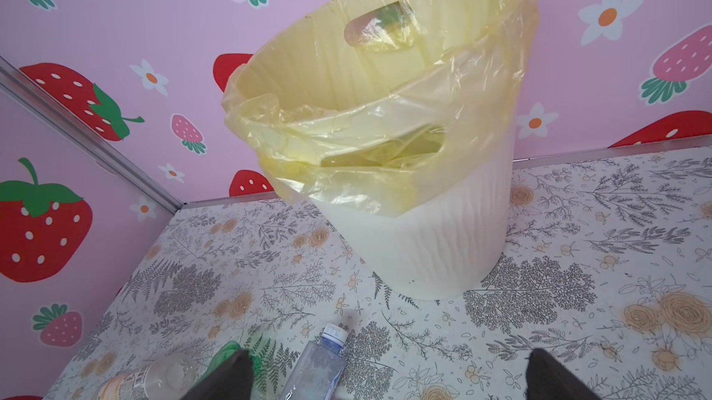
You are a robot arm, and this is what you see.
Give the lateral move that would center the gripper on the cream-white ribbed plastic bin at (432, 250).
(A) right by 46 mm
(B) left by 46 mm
(A) right by 46 mm

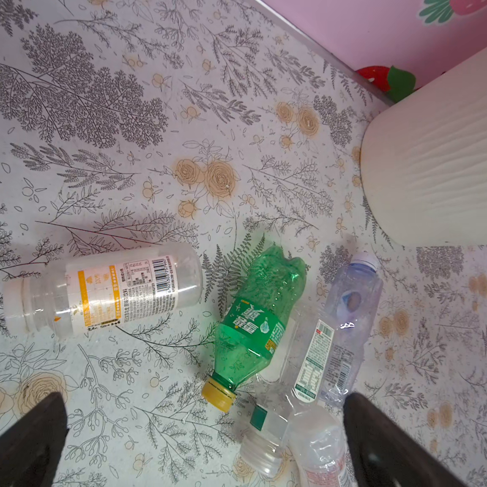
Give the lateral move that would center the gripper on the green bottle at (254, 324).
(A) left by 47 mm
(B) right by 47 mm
(B) right by 47 mm

